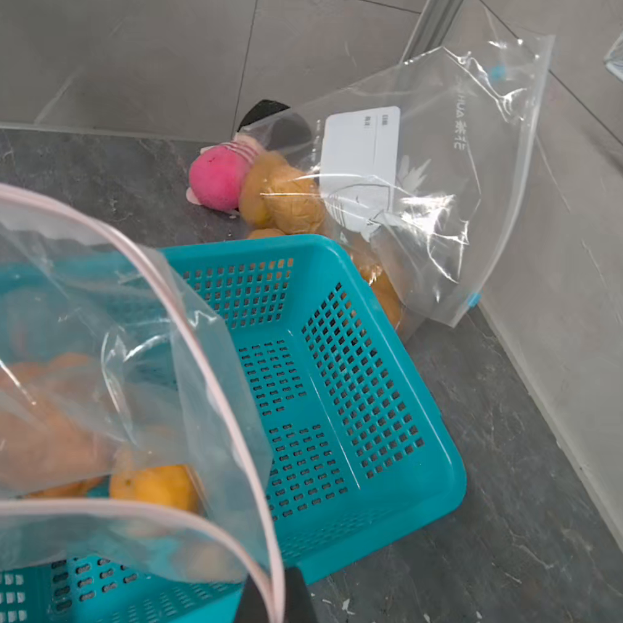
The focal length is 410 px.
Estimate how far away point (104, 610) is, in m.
0.299
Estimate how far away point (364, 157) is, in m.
0.398
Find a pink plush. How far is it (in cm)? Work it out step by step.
Position in the image: (219, 171)
Endpoints: (205, 206), (236, 135)
Size in the image = sqrt((236 - 205)^2 + (206 - 135)^2) = 77 px
True size ≈ 9.6 cm
Distance from the camera = focal length * true size / size in the image = 410 * 9.6 / 77 = 51.1 cm
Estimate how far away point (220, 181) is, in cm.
49.8
